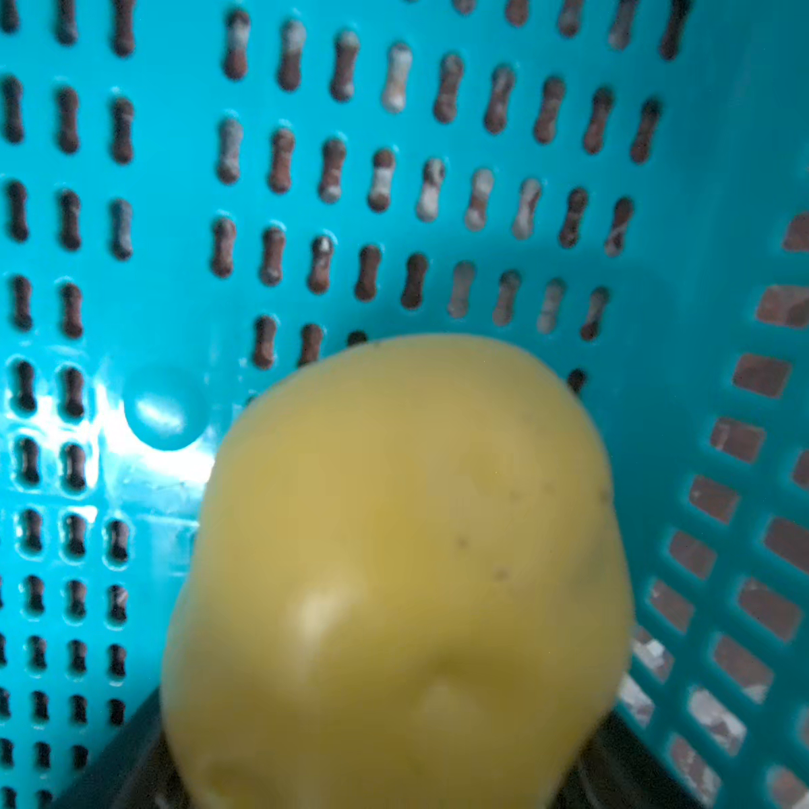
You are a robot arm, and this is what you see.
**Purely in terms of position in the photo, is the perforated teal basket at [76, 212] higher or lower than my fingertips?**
Higher

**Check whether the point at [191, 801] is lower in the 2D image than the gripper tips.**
Yes

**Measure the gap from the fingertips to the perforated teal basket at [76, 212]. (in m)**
About 0.101 m

